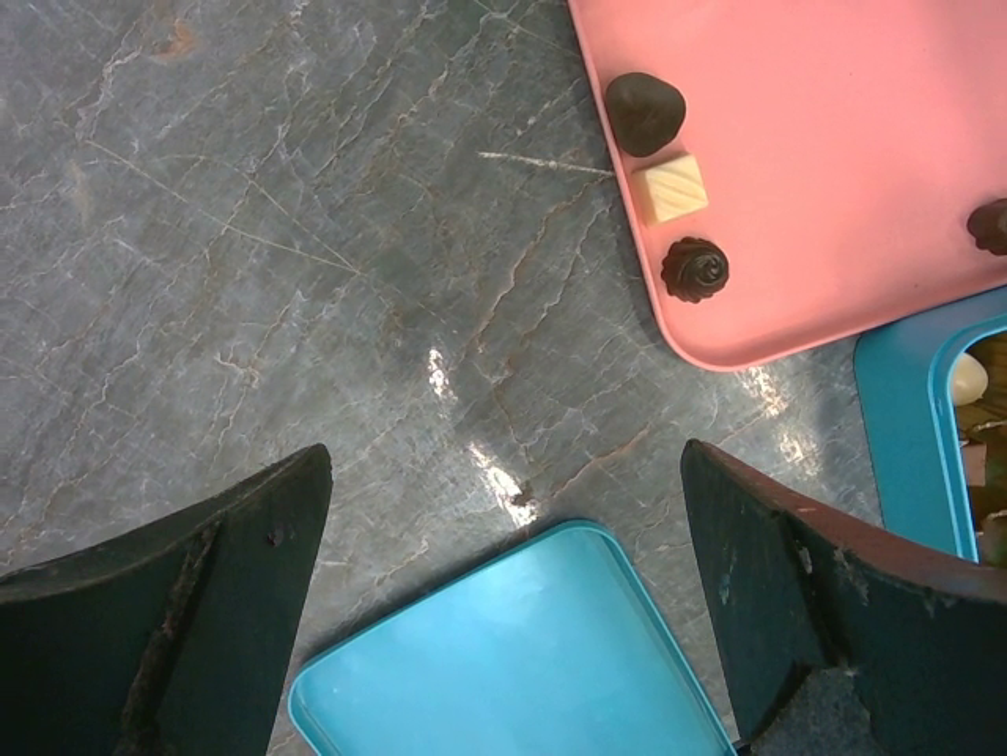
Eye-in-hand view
Input: To get to the smooth pink tray near column 844, row 129, must the cream cube near column 669, row 188 move right or left in the picture?
Output: right
Input: Judging by the image, which way, down or up, should the smooth pink tray near column 844, row 129 go to reach the dark ridged swirl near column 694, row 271?
Output: down
Input: Would the dark ridged swirl need to be nudged right or left to be horizontally centred in the image?
Output: left
